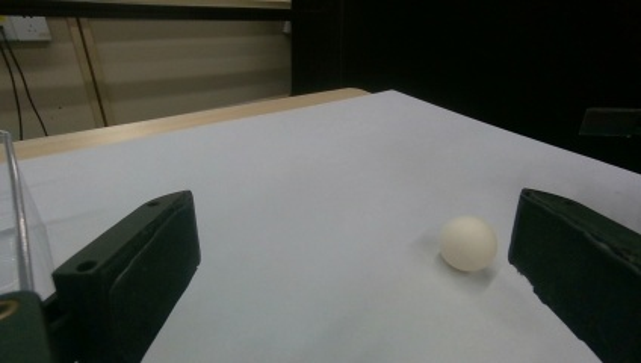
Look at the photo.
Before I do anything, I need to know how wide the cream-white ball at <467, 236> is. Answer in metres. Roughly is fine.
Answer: 0.04 metres
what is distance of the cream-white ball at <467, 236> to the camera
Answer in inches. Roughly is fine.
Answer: 9 inches
